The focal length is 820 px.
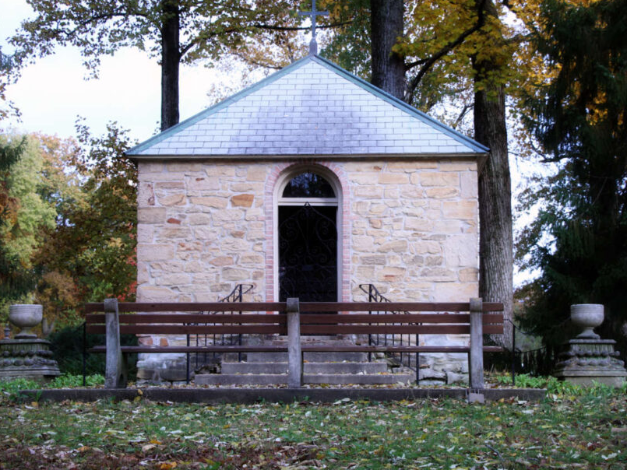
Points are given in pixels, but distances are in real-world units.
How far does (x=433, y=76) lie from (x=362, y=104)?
21.6 ft

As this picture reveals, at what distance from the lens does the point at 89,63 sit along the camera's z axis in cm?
2267

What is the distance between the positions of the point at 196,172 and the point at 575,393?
6591 millimetres

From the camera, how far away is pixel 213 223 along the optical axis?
514 inches

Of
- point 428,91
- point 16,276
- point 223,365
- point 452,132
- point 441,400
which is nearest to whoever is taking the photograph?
point 441,400

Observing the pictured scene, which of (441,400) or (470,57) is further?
(470,57)

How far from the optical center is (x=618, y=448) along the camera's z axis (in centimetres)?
627

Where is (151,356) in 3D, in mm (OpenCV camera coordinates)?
(-2510, 1876, 12725)

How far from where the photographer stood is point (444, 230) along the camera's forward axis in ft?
42.6

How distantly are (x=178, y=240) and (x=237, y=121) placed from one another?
7.37 feet

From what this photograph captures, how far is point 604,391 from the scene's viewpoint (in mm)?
10601

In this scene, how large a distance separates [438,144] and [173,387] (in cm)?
619

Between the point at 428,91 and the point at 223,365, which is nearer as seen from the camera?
the point at 223,365

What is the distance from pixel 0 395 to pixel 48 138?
29937 mm

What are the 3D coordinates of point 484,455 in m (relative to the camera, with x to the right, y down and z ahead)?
(1.24, 1.61, 5.99)

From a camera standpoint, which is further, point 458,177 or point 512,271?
point 512,271

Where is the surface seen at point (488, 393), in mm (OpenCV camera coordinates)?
(1937, 1752, 9073)

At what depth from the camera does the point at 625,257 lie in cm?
1476

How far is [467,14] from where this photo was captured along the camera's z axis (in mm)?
19235

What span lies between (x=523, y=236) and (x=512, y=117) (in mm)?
5417

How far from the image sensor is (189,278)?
12969 millimetres

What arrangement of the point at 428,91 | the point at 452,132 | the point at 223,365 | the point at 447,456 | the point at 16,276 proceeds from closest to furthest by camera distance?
the point at 447,456 → the point at 223,365 → the point at 452,132 → the point at 16,276 → the point at 428,91

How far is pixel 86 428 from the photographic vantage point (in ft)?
23.1
